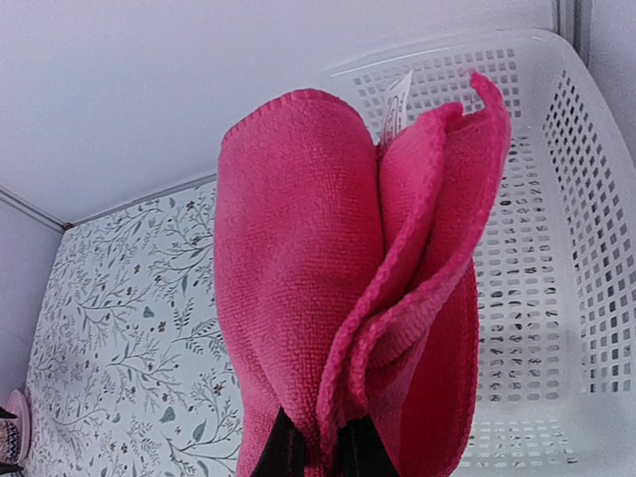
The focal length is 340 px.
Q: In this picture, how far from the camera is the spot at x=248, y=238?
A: ~9.4 cm.
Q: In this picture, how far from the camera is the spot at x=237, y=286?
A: ~9.3 cm.
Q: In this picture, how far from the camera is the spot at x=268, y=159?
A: ~9.8 cm.
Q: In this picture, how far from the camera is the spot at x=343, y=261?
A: ~8.0 cm.
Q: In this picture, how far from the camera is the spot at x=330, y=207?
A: ~8.5 cm.
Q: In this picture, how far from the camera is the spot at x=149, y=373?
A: ~40.3 cm.
